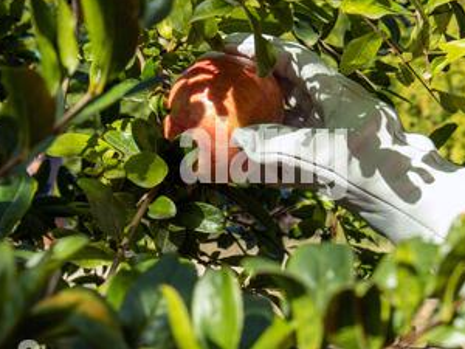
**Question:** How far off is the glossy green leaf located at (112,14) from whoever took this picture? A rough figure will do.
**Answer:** 23 inches

